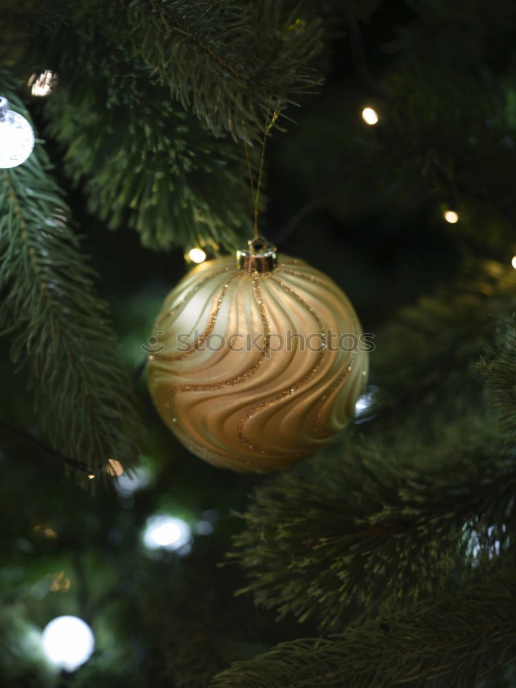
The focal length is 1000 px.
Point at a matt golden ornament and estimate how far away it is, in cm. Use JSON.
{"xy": [256, 360], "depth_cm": 37.3}
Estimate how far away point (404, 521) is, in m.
0.38
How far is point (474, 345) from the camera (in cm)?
48.1
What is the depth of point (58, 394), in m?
0.39
